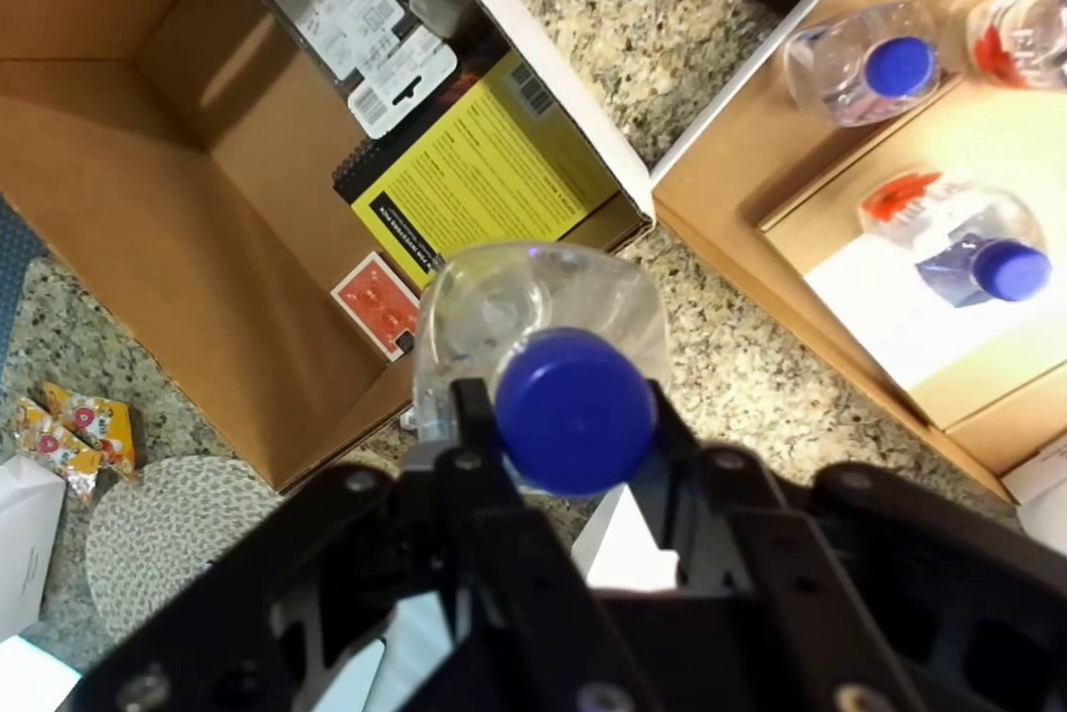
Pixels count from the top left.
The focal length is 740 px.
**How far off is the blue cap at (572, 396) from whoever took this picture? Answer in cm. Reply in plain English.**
Measured from the camera, the blue cap at (572, 396) is 14.8 cm away.

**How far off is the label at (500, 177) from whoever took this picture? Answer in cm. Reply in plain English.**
Measured from the camera, the label at (500, 177) is 60.8 cm away.

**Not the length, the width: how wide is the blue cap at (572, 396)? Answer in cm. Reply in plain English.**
Side to side, the width of the blue cap at (572, 396) is about 3.2 cm.

